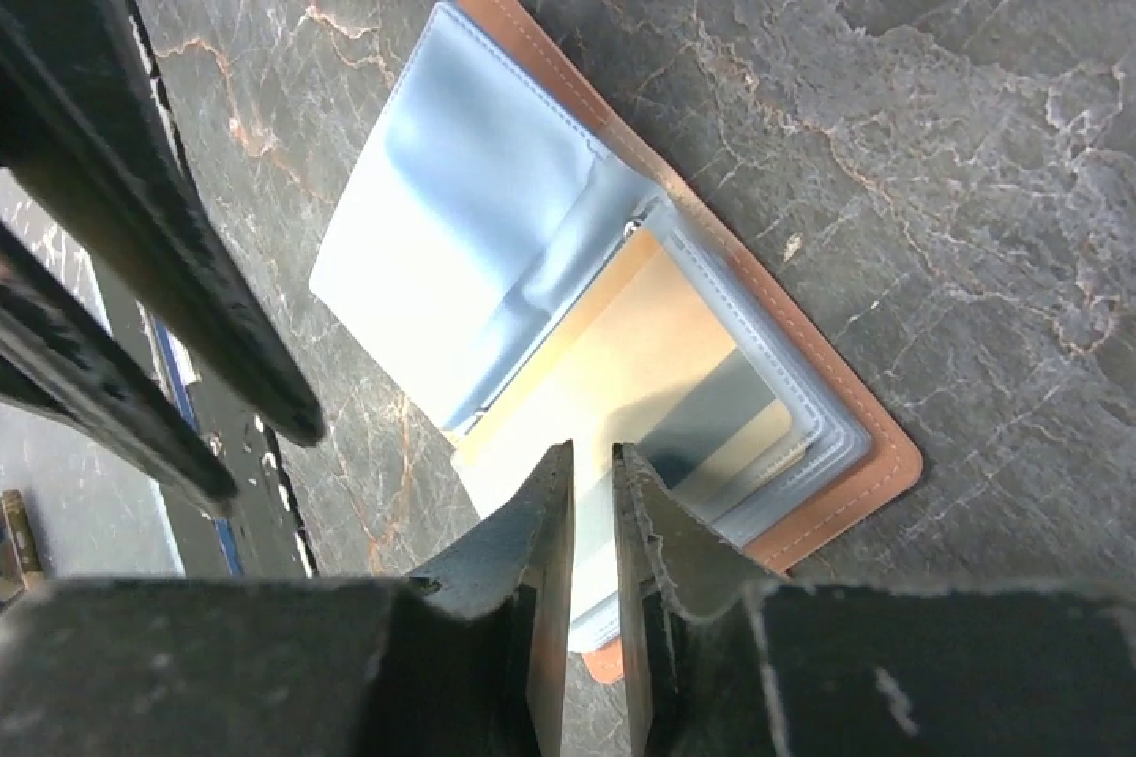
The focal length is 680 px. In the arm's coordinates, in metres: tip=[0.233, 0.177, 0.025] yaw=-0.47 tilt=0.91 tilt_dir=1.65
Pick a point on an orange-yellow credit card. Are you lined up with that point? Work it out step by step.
Orange-yellow credit card: at (646, 363)
Going straight down, the gripper lands at: (646, 437)
Gap right in the image ≈ 0.008 m
Gap up in the image ≈ 0.020 m
Image right, in the arm's axes = (cos(yaw), sin(yaw)) = (cos(-0.47), sin(-0.47)) = (0.892, -0.453)
Image up, in the arm's axes = (-sin(yaw), cos(yaw)) = (0.453, 0.892)
Move = gap right × image right + gap up × image up = 0.008 × (0.892, -0.453) + 0.020 × (0.453, 0.892) = (0.016, 0.014) m
New position = tip + move = (0.233, 0.177) + (0.016, 0.014) = (0.249, 0.191) m
Distance to move = √(0.016² + 0.014²) = 0.021 m
Lined up (within 0.02 m)? 0.021 ≥ 0.02, so no
